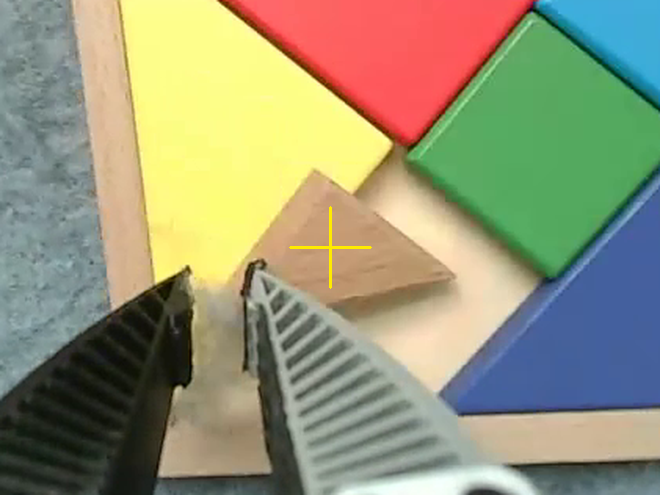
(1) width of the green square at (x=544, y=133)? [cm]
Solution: 3.5 centimetres
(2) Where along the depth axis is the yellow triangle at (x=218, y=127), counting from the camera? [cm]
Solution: 13.7 centimetres
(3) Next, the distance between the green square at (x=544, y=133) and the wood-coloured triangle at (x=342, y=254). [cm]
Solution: 4.2 centimetres
